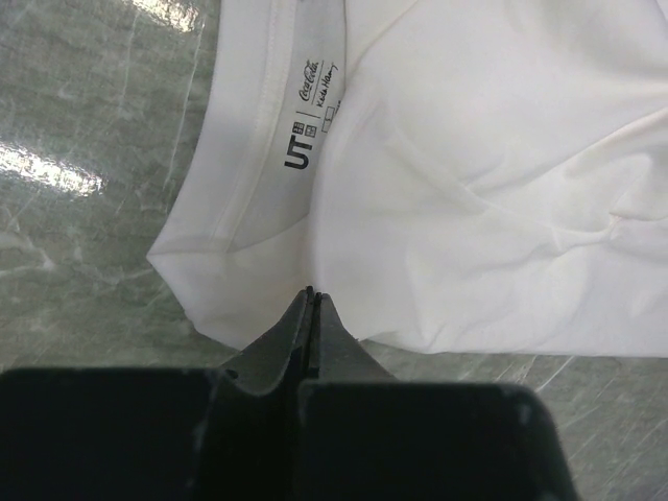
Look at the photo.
> Which sits in front relative to the camera, the white t-shirt seen at (470, 188) or the neck label seen at (310, 115)? Answer in a sentence.
Pretty sure it's the neck label.
> How far is the spot at pixel (79, 211) from where the picture was taken in cm? Tell me briefly.
Depth: 16.5 centimeters.
> I want to know how far the spot at pixel (218, 70) is from the camera. Measure in cm. Answer in a sentence.
It's 16.4 centimeters away.
